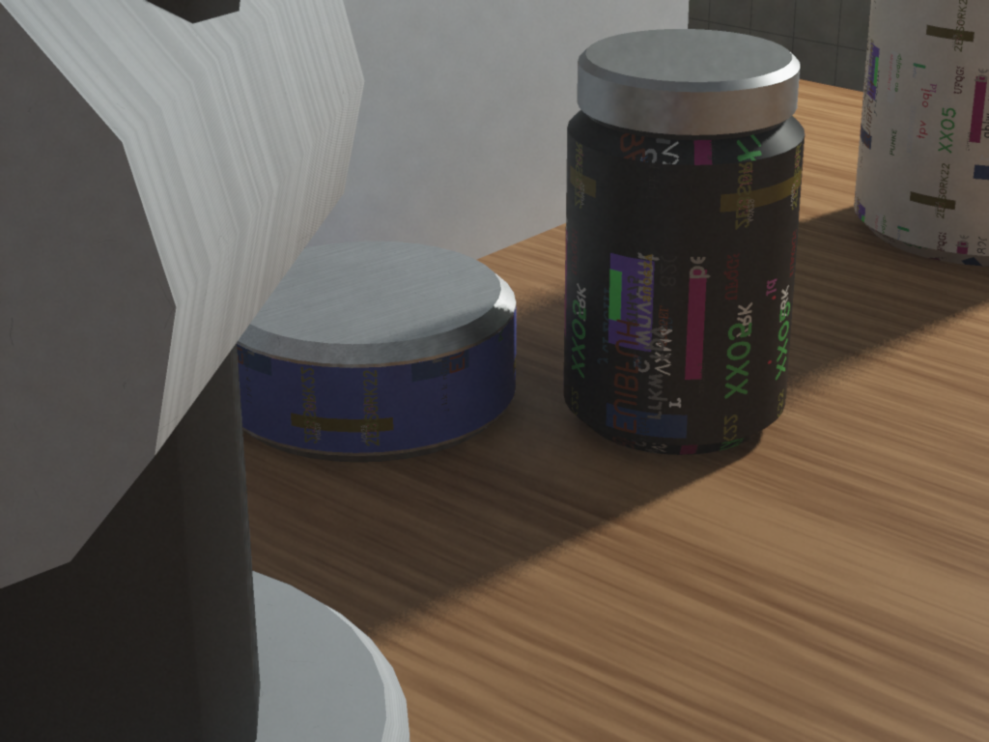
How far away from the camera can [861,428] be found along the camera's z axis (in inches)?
19.80

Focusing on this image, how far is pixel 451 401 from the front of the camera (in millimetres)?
482

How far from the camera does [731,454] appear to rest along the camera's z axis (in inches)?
19.24

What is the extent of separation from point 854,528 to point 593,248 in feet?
0.323

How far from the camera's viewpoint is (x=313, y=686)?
12.97 inches

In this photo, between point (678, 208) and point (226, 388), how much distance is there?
0.195m

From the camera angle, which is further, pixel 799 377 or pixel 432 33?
pixel 432 33

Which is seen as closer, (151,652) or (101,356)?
(101,356)

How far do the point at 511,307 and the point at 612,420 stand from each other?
0.146 feet

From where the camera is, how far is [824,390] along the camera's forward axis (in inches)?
20.68

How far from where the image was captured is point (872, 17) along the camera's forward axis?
0.617 m

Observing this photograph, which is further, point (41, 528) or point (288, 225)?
point (288, 225)

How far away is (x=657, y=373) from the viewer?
1.551 ft

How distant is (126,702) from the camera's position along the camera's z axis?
281 millimetres

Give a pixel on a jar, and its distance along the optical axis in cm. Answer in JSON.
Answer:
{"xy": [681, 238], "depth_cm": 45.6}

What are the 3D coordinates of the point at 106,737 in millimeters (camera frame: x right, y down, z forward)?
(-61, 58, 281)

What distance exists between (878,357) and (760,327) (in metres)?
0.087

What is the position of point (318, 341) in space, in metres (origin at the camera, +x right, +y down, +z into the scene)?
(-0.046, -0.008, 0.472)
